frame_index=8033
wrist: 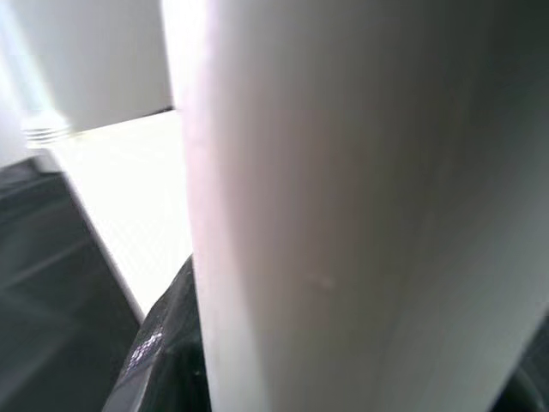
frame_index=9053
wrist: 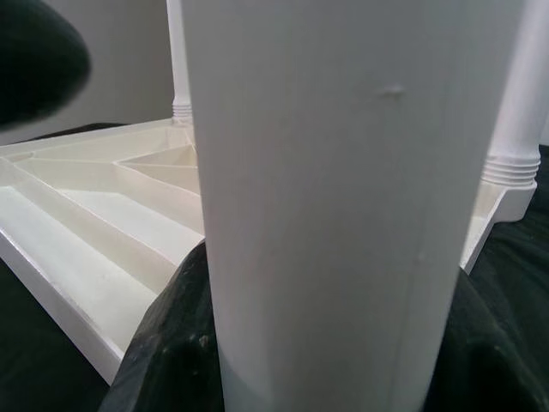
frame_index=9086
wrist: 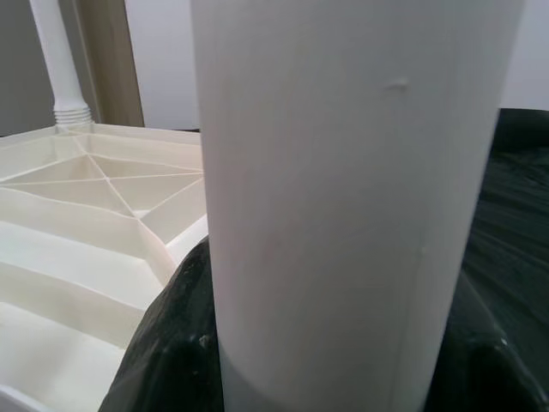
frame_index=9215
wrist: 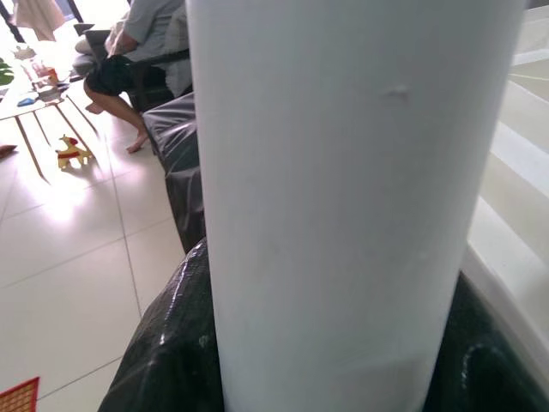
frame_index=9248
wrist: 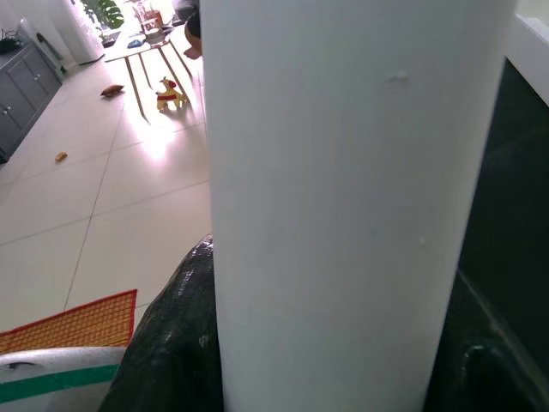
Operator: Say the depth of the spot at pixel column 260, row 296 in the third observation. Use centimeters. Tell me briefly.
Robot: About 5.5cm.
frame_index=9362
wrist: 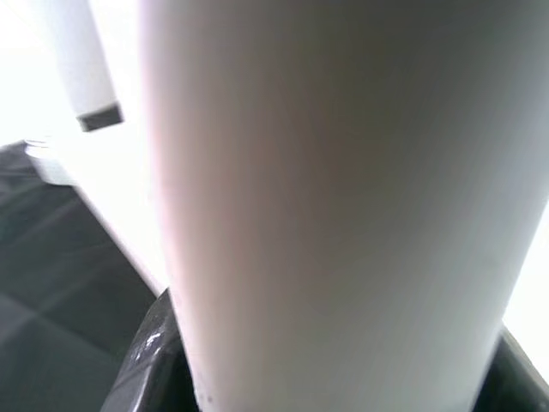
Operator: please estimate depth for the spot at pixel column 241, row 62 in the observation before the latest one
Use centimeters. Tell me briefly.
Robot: Its depth is about 5.1cm.
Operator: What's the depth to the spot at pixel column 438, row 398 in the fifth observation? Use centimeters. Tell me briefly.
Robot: Estimated at 5.9cm.
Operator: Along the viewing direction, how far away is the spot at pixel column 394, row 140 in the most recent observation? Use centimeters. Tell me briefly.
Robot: Around 4.3cm.
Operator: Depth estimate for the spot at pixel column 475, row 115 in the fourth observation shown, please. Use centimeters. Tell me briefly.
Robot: 5.3cm from the camera.
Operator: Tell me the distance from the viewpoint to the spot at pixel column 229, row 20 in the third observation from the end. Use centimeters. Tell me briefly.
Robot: Estimated at 5.0cm.
